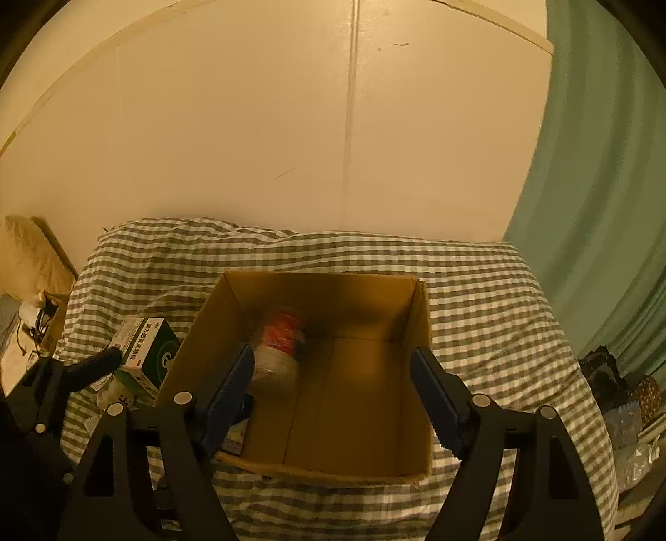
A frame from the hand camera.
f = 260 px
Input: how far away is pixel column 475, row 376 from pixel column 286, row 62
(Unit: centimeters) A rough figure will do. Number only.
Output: 47
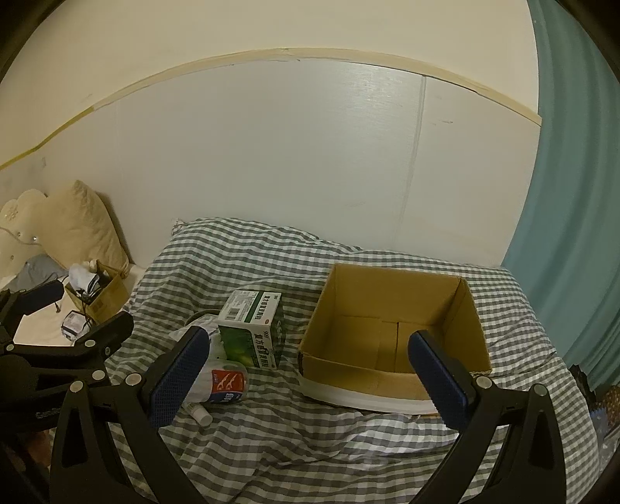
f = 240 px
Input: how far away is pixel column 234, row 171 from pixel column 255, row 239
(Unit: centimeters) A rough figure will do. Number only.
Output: 17
